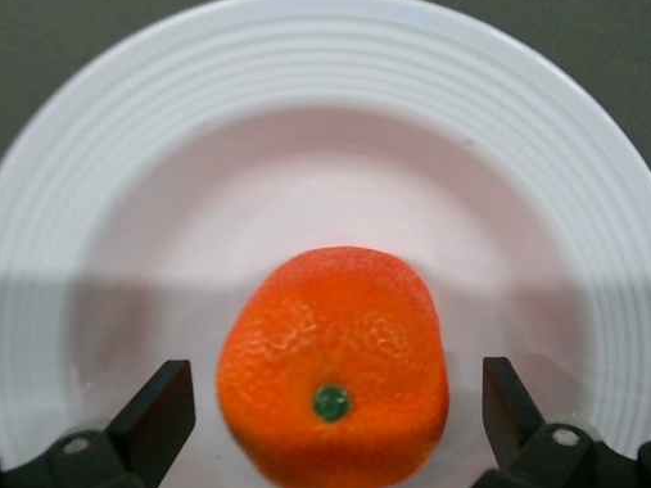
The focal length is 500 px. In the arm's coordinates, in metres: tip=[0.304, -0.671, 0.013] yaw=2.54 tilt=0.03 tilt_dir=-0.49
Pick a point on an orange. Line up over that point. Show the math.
Orange: pixel (331, 374)
Where the gripper would land: (339, 391)
Offset right in the picture ≈ 0.002 m
Offset up in the picture ≈ 0.024 m
Picture right, in the arm's axes = (cos(yaw), sin(yaw)) = (cos(2.54), sin(2.54)) = (-0.824, 0.566)
Picture up, in the arm's axes = (-sin(yaw), cos(yaw)) = (-0.566, -0.824)
Move = offset right * picture right + offset up * picture up = 0.002 * (-0.824, 0.566) + 0.024 * (-0.566, -0.824) = (-0.015, -0.019) m
Target = tip + move = (0.304, -0.671) + (-0.015, -0.019) = (0.289, -0.690) m
Length of the move = sqrt((-0.015)^2 + (-0.019)^2) = 0.024 m
Lined up to begin with (within 0.02 m)? 0.024 >= 0.02, so no
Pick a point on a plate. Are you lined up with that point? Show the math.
Plate: pixel (269, 126)
Where the gripper would land: (339, 391)
Offset right in the picture ≈ -0.020 m
Offset up in the picture ≈ 0.087 m
Picture right, in the arm's axes = (cos(yaw), sin(yaw)) = (cos(2.54), sin(2.54)) = (-0.824, 0.566)
Picture up, in the arm's axes = (-sin(yaw), cos(yaw)) = (-0.566, -0.824)
Move = offset right * picture right + offset up * picture up = -0.020 * (-0.824, 0.566) + 0.087 * (-0.566, -0.824) = (-0.033, -0.083) m
Target = tip + move = (0.304, -0.671) + (-0.033, -0.083) = (0.271, -0.754) m
Length of the move = sqrt((-0.033)^2 + (-0.083)^2) = 0.089 m
Lined up (within 0.02 m)? 0.089 >= 0.02, so no
